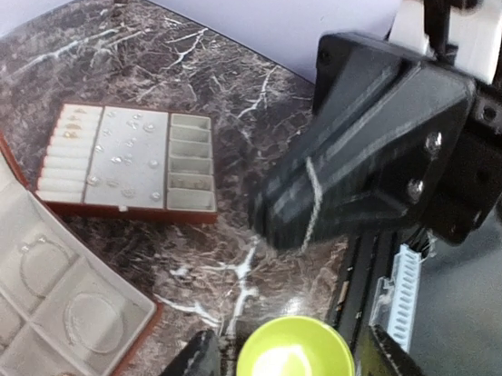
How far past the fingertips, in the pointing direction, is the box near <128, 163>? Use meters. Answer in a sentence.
The forward distance from the fingertips along the tool axis to the box near <128, 163> is 0.241 m.
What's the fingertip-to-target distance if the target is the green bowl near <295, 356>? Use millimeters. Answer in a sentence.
The green bowl near <295, 356> sits 231 mm from the gripper's fingertips.
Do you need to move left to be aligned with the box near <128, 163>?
Yes
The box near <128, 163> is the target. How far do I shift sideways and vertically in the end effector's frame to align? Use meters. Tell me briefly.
Move 0.180 m to the left and 0.029 m down.
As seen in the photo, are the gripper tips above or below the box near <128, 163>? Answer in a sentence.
In the photo, the gripper tips are below the box near <128, 163>.
